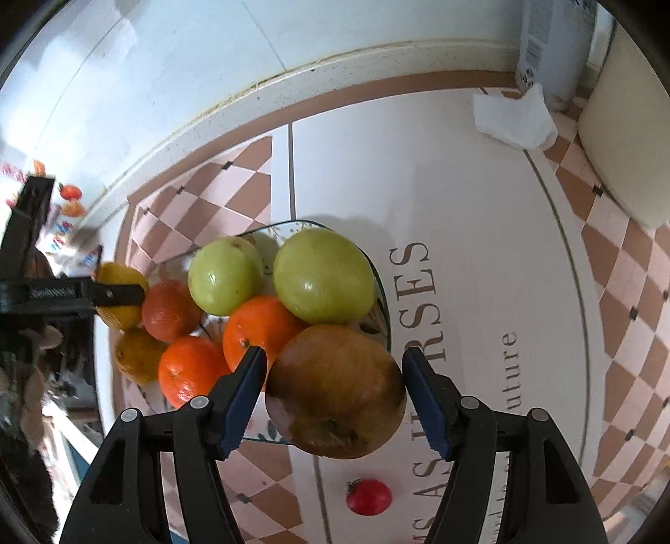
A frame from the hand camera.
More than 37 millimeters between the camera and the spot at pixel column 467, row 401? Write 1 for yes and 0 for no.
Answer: 1
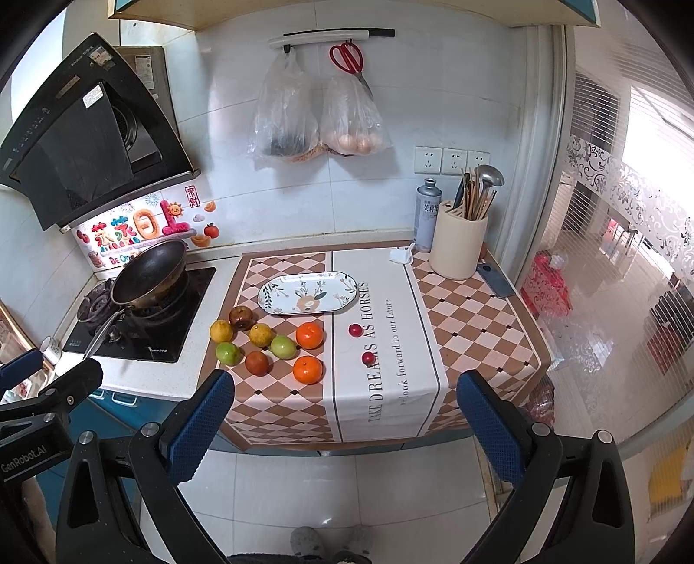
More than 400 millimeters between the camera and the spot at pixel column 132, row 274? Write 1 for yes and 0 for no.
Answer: 1
